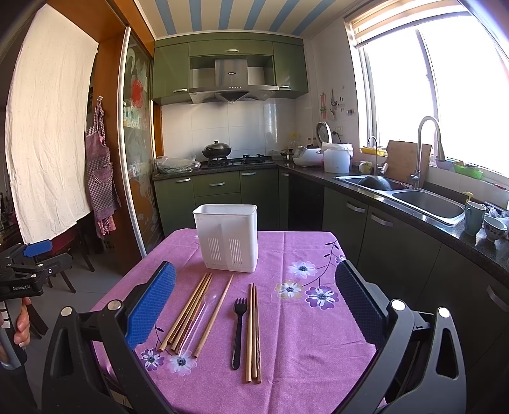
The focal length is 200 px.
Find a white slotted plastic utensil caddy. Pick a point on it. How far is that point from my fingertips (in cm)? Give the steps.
Where the fingertips would meet: pixel (254, 264), depth ≈ 12.9 cm
White slotted plastic utensil caddy: pixel (225, 237), depth ≈ 43.9 cm
Ahead = object depth - fingertip depth = 43.9 - 12.9 = 31.0 cm
Right of the fingertips ≈ -6.3 cm
Down from the fingertips ≈ 2.6 cm
Straight-line distance = √(ahead² + right² + down²) = √(31.0² + (-6.3)² + 2.6²) = 31.7 cm
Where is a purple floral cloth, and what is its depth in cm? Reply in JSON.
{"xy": [318, 334], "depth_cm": 27.7}
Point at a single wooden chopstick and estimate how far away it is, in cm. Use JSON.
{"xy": [214, 317], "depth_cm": 33.0}
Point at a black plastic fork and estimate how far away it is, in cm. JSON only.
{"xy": [239, 331], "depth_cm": 29.8}
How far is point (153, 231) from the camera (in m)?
1.699
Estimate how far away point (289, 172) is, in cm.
166.7
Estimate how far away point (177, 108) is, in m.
2.049
